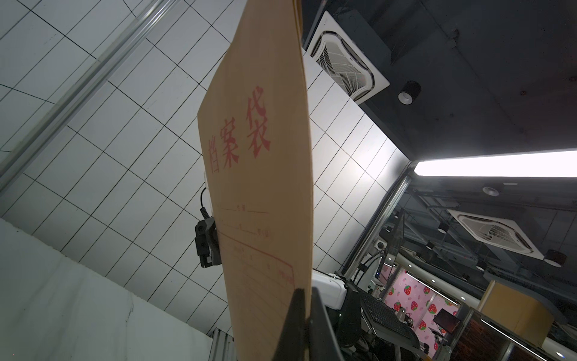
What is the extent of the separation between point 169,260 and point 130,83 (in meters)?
0.526

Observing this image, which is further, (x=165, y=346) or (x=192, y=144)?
(x=192, y=144)

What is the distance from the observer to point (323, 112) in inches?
30.50

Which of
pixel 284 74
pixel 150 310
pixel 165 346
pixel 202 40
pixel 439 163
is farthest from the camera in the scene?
pixel 439 163

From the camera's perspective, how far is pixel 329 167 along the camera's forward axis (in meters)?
0.793

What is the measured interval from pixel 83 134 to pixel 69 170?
103 millimetres

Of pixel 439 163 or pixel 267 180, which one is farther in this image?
pixel 439 163

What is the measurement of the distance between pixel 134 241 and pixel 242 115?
0.738m

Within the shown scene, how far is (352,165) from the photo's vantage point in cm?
81.9

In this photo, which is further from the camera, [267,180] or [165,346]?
[165,346]

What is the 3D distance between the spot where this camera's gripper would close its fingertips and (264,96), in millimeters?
91

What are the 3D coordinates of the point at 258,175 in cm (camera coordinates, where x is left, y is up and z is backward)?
(2.2, 0.3, -11.0)

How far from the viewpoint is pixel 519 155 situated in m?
0.556

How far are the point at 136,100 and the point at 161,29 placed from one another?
0.217m

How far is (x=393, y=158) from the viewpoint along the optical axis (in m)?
0.868

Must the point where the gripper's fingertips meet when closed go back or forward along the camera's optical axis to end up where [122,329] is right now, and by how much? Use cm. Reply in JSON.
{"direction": "forward", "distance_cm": 39.6}

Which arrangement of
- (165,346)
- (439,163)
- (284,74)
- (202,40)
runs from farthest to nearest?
(439,163)
(202,40)
(165,346)
(284,74)

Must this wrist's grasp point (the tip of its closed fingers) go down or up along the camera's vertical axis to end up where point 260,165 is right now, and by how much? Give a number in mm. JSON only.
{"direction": "up", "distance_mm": 58}

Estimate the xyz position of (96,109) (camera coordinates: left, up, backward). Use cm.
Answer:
(59.2, 19.8, -59.1)

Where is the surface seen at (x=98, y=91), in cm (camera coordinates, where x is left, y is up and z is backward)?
(58.6, 24.6, -59.1)

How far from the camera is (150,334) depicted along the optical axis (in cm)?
52.7

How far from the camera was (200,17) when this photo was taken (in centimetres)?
64.3

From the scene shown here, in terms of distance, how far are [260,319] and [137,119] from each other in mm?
726

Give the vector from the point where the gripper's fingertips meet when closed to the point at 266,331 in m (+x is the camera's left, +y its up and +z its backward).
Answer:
(0.020, -0.037, -0.031)

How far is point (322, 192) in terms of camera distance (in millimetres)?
793

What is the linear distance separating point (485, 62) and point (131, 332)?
275.2 cm

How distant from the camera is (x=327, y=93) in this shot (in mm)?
775
